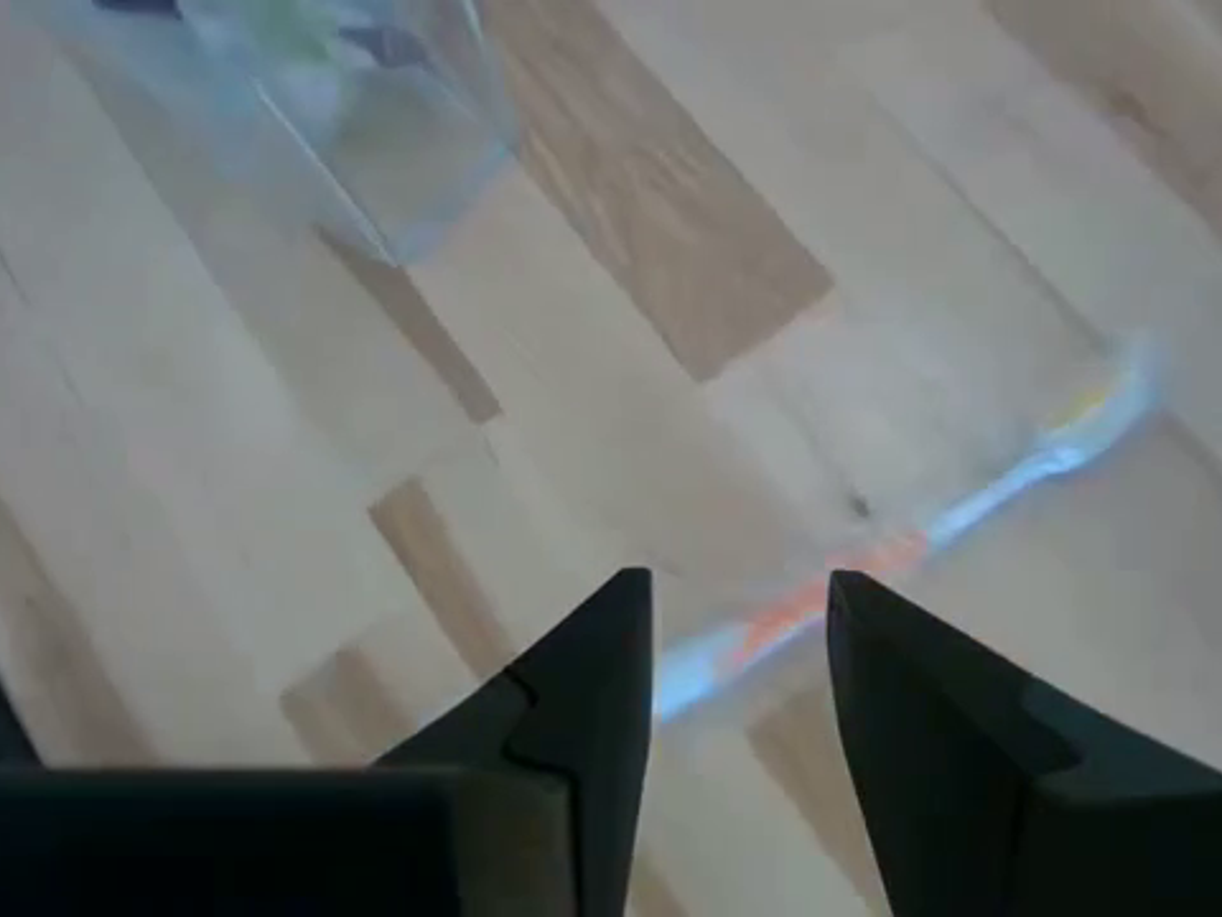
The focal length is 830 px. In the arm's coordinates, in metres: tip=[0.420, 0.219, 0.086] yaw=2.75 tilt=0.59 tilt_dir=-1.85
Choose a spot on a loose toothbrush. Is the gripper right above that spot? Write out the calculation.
Loose toothbrush: at (968, 510)
Spot straight below the gripper: (733, 626)
Gap right in the picture ≈ 0.058 m
Gap up in the picture ≈ 0.028 m
Picture right, in the arm's axes = (cos(yaw), sin(yaw)) = (cos(2.75), sin(2.75)) = (-0.924, 0.382)
Picture up, in the arm's axes = (-sin(yaw), cos(yaw)) = (-0.382, -0.924)
Move = gap right · picture right + gap up · picture up = 0.058 · (-0.924, 0.382) + 0.028 · (-0.382, -0.924) = (-0.064, -0.004) m
Target = tip + move = (0.420, 0.219) + (-0.064, -0.004) = (0.356, 0.215) m
Distance to move = √((-0.064)² + (-0.004)²) = 0.064 m
Lined up (within 0.02 m)? 0.064 ≥ 0.02, so no
